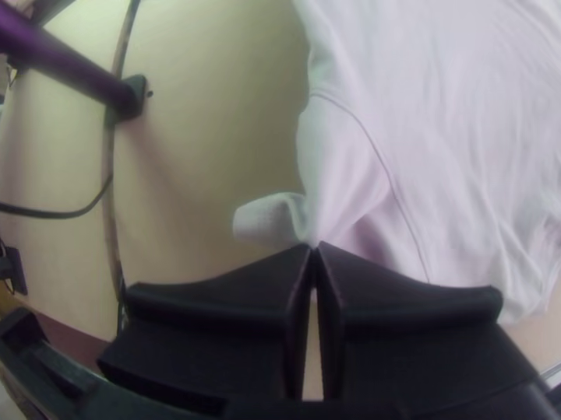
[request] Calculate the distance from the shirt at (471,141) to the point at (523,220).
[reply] 9.1 centimeters
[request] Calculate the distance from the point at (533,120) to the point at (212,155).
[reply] 30.2 centimeters
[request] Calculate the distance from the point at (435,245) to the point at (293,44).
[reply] 20.1 centimeters
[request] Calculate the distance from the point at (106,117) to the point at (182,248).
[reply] 16.0 centimeters
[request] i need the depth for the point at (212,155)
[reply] 20.9 centimeters
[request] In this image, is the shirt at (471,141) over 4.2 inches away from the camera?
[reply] Yep
